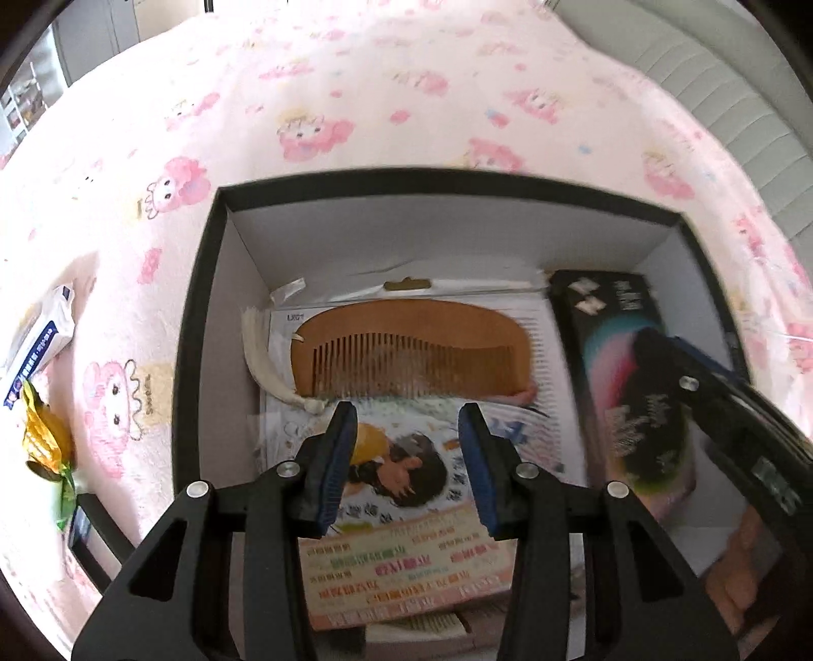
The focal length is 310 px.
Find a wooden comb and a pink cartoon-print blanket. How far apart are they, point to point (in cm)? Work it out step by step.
Wooden comb: at (405, 347), depth ≈ 15.3 cm
Pink cartoon-print blanket: at (216, 101), depth ≈ 26.1 cm
Offset in the image plane ≈ 38.5 cm
Depth offset = 26.1 − 15.3 = 10.8 cm
Distance = √(offset in the image plane² + depth offset²) = √(38.5² + 10.8²) = 40.0 cm
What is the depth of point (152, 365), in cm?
15.9
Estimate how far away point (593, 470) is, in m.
0.14
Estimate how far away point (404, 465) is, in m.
0.14
